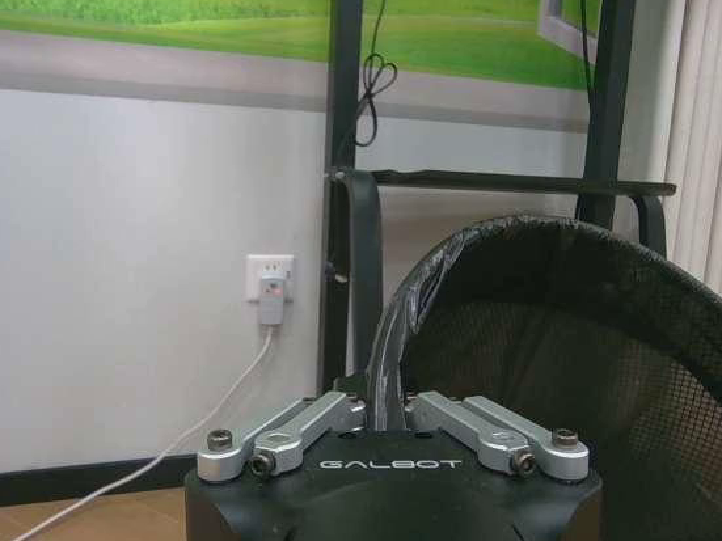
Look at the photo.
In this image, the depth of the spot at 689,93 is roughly 0.982 m.
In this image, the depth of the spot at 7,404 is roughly 0.849 m.
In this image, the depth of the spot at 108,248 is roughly 0.855 m.
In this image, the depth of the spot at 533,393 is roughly 0.290 m.
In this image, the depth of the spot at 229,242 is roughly 0.914 m.
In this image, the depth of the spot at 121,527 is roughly 0.837 m.
